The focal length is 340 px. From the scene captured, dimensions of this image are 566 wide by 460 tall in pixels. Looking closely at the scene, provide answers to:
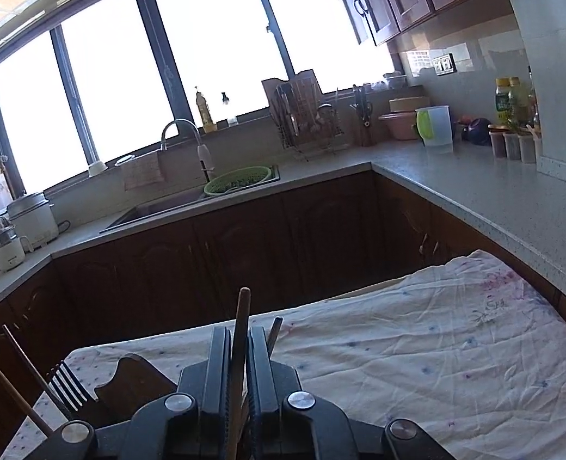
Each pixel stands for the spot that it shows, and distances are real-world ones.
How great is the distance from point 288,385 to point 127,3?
229.2 cm

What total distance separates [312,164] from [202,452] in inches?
55.02

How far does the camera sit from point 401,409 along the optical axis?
28.9cm

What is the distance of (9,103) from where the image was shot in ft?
5.458

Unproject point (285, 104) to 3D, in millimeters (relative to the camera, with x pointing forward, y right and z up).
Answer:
(1465, 26, 575)

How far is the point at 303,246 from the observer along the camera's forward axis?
1.304 m

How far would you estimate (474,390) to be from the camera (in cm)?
27.8

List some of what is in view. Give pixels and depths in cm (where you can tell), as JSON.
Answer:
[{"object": "wooden utensil", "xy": [241, 339], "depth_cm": 11.2}, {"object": "chopsticks", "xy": [17, 393]}, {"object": "dark fork", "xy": [69, 388]}]

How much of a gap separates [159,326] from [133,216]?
1.886 ft

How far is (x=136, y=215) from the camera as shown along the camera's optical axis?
1.575 meters

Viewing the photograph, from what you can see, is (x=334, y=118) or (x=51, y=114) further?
(x=51, y=114)

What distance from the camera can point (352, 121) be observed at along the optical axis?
153.7 cm

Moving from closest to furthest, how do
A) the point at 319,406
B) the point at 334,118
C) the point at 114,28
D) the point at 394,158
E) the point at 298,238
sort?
the point at 319,406 → the point at 394,158 → the point at 298,238 → the point at 334,118 → the point at 114,28

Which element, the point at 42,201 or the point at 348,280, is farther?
the point at 42,201

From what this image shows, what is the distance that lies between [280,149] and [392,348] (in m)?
1.435

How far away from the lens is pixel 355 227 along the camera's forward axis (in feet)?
4.207

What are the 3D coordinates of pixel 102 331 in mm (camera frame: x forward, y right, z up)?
(1399, -866, -489)

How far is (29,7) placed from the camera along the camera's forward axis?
1355 millimetres
